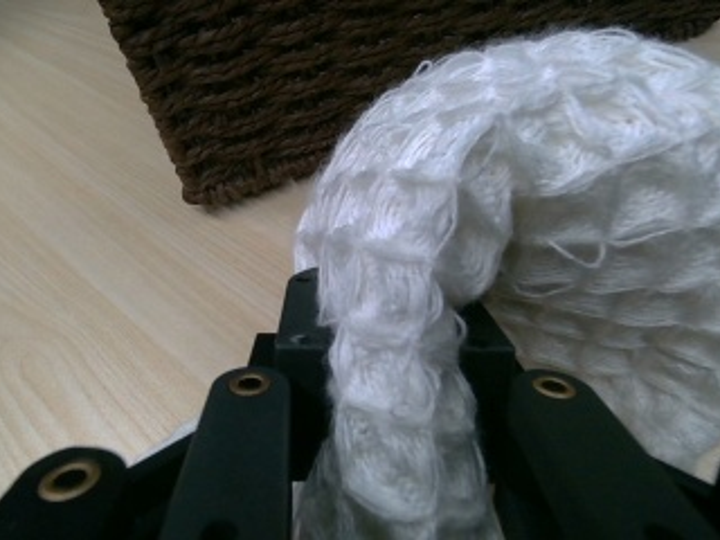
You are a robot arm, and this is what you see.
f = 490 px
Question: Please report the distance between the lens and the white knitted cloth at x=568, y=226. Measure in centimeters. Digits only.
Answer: 7.9

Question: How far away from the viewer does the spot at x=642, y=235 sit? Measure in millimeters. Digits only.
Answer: 77

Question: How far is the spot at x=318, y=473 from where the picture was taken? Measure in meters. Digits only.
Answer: 0.078

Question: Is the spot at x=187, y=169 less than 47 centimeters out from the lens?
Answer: Yep

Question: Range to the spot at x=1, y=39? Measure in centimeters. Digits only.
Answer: 32.4

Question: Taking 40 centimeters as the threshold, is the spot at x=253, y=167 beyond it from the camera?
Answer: Nope

